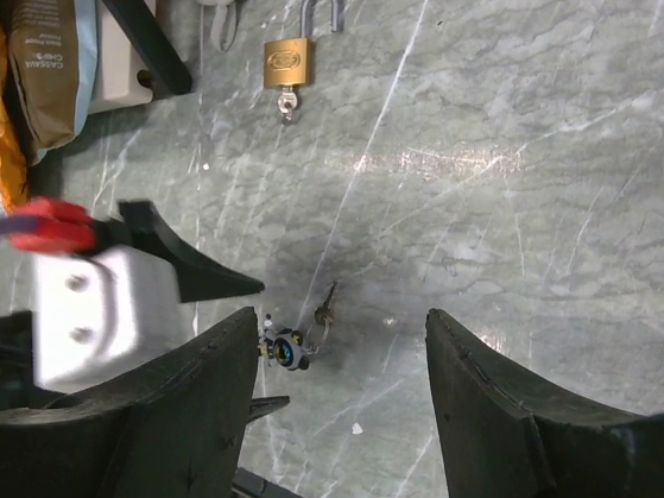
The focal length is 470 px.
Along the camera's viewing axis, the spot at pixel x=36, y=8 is 0.409 metres out.
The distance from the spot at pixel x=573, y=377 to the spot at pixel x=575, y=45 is 0.177 metres.
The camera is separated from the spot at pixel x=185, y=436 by 0.088 metres.
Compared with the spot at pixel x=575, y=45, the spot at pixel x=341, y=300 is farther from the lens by 0.094 metres.
